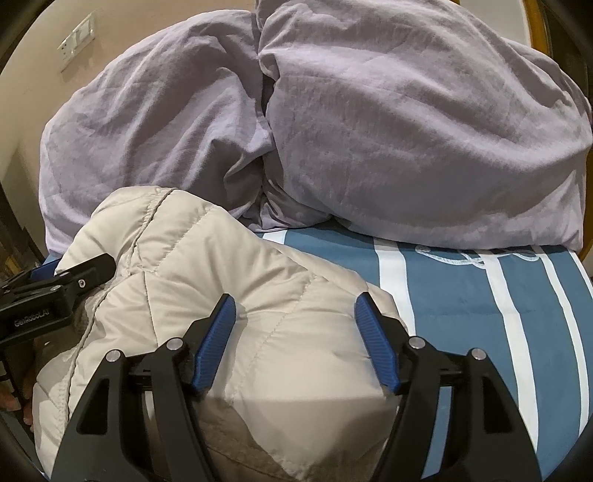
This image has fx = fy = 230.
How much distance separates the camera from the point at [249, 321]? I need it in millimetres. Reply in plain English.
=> I'd say 113 millimeters.
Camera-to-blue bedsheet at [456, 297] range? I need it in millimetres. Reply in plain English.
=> 176 millimeters, roughly.
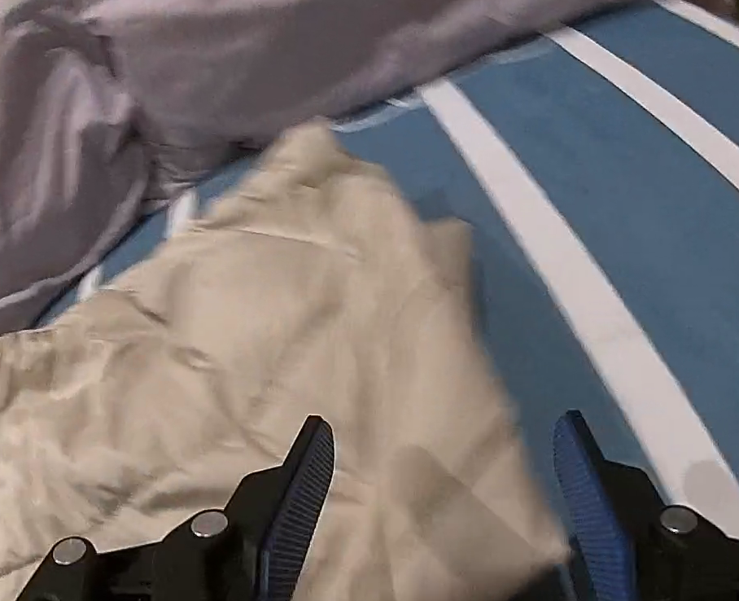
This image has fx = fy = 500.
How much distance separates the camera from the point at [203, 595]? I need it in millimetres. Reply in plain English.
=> I'd say 62 millimeters.
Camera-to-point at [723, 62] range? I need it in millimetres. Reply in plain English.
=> 287 millimeters, roughly.
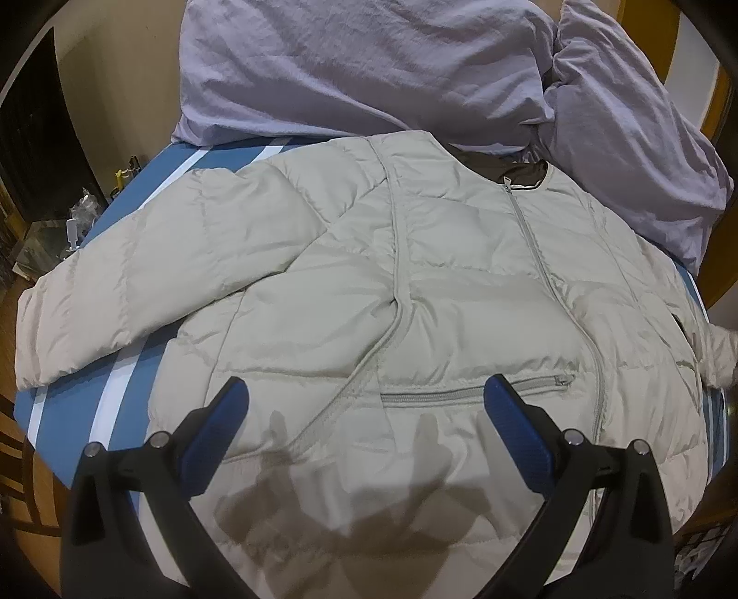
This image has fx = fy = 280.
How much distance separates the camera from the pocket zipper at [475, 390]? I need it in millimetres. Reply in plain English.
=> I'd say 146 millimeters.
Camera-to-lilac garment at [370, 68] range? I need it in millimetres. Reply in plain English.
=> 274 millimeters, roughly.
